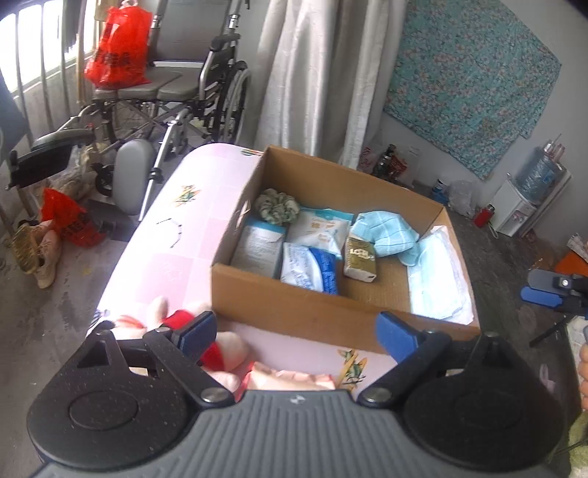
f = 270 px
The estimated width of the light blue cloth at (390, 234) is 3.1 in.
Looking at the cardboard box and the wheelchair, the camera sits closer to the cardboard box.
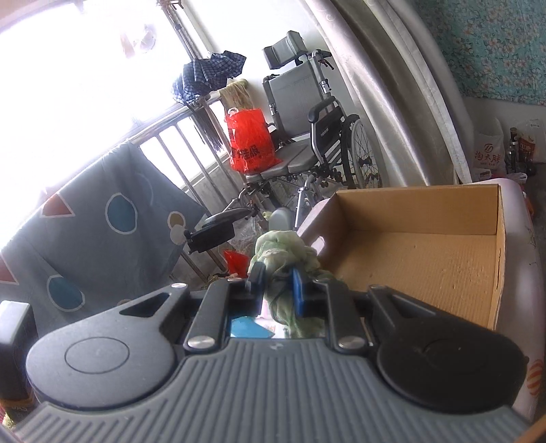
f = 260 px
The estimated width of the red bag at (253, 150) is 9.1 in.
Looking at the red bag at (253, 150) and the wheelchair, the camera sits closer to the wheelchair.
